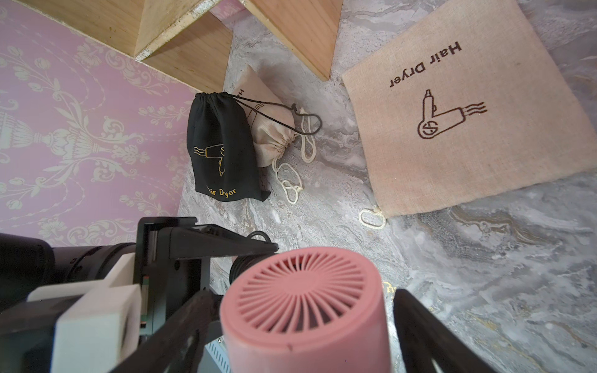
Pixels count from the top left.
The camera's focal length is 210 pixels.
The lateral and vertical move bringing the gripper in line with the beige pouch seen at 473,122 is 21 cm to the right and 4 cm up.
Depth-wise, along the approach, the black pouch seen at 220,148 lies in front of the fingers by 34 cm.
The side-to-side move that centers the gripper on the black pouch seen at 220,148 is 16 cm to the left.
The remaining forward travel before the fingers are even with the beige pouch seen at 473,122 is 19 cm.
